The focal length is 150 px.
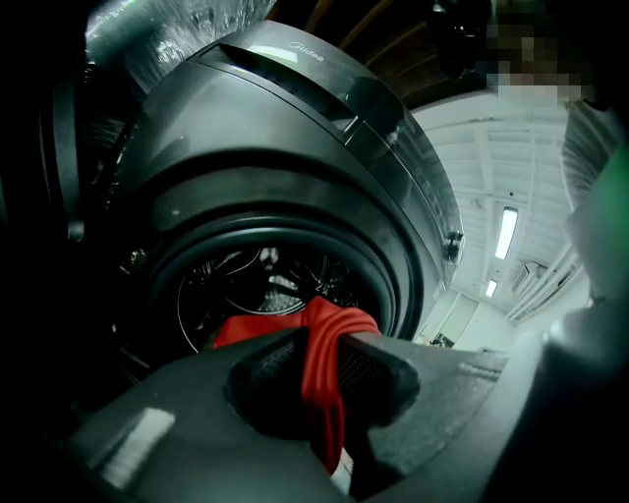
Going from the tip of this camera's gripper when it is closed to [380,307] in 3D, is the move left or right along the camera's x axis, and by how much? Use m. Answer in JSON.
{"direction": "right", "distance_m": 0.086}

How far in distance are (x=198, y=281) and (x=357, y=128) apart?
611 mm

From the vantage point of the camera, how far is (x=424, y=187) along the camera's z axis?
0.16 metres

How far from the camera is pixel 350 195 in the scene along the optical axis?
0.426ft

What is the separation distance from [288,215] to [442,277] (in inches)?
11.94

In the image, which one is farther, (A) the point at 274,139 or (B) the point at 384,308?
(B) the point at 384,308

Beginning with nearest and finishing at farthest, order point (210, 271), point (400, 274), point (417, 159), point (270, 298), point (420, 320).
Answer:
point (417, 159) → point (400, 274) → point (420, 320) → point (210, 271) → point (270, 298)

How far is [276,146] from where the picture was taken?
94mm

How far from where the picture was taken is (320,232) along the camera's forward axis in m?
0.14

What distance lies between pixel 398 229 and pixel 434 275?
13.8cm

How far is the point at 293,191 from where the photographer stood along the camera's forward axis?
0.379 feet

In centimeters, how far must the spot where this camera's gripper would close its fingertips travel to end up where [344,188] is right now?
11.4

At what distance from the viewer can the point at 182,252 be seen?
0.10m

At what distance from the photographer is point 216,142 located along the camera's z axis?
7.9cm

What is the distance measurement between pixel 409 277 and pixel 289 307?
1.867 ft

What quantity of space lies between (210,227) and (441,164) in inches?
12.19

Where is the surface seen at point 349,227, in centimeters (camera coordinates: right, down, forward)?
(3.3, -2.6, 14.6)

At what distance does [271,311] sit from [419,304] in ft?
1.94

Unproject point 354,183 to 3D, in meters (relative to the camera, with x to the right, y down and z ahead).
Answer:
(0.034, -0.063, 0.124)

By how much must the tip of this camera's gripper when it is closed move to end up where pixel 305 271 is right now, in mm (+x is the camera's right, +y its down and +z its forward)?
(-55, 25, 525)

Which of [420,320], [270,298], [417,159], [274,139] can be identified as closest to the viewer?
[274,139]

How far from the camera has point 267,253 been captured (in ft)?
1.92

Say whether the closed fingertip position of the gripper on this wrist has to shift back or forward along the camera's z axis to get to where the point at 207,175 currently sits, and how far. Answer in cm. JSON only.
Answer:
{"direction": "back", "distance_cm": 2.1}

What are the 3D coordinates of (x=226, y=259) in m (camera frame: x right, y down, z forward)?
(-0.339, 0.024, 0.512)

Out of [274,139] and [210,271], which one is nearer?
[274,139]

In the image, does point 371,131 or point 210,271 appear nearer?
point 371,131

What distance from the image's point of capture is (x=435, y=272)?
214mm
